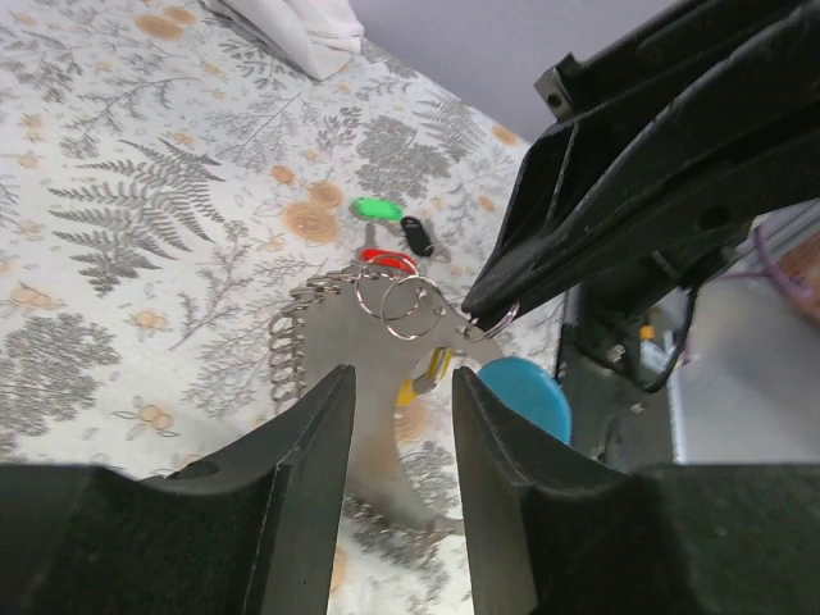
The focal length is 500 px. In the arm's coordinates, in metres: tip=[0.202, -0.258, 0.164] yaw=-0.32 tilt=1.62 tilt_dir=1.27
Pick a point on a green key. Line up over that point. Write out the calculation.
Green key: pixel (368, 208)
Where the gripper would land: (275, 535)
Offset right in the picture ≈ 0.027 m
Offset up in the picture ≈ 0.272 m
Picture right, in the arm's axes = (cos(yaw), sin(yaw)) = (cos(-0.32), sin(-0.32)) = (0.949, -0.315)
Picture up, in the arm's axes = (-sin(yaw), cos(yaw)) = (0.315, 0.949)
Move = offset right × picture right + offset up × picture up = 0.027 × (0.949, -0.315) + 0.272 × (0.315, 0.949) = (0.111, 0.250) m
New position = tip + move = (0.202, -0.258) + (0.111, 0.250) = (0.313, -0.008) m
Distance to move = √(0.111² + 0.250²) = 0.274 m
Lined up already (within 0.02 m)? 0.274 ≥ 0.02, so no
